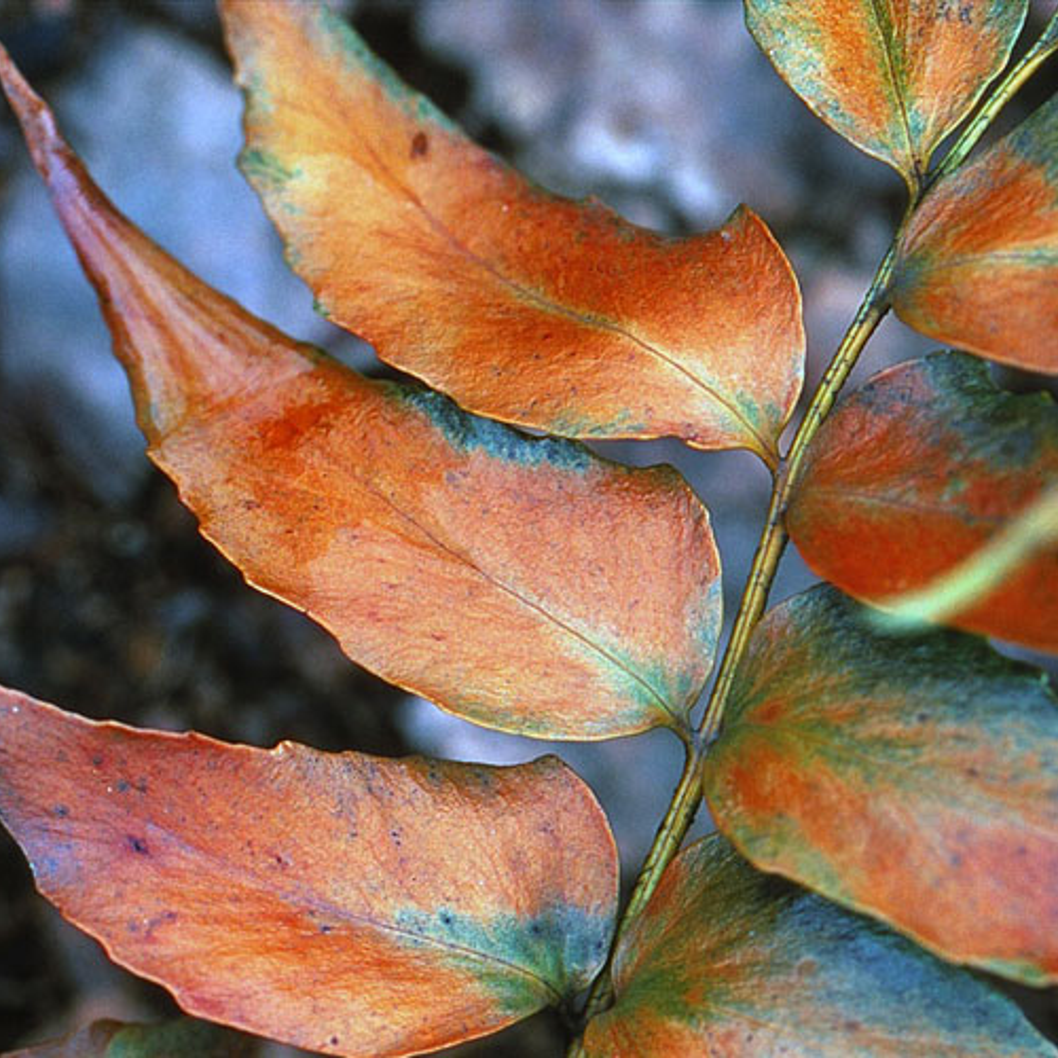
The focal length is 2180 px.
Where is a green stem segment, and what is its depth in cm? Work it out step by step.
Location: (745, 625)
Edges: (580, 1050), (885, 257)
Apparent size = √((885 − 580)² + (1050 − 257)²) = 850 px
True size ≈ 7.6 cm
Depth = focal length × true size ÷ apparent size = 2180 × 7.6 ÷ 850 = 19.5 cm
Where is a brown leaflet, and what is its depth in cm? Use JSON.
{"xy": [405, 500], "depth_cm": 19.2}
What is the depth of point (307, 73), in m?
0.198
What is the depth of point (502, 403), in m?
0.190
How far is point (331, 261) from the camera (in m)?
0.196
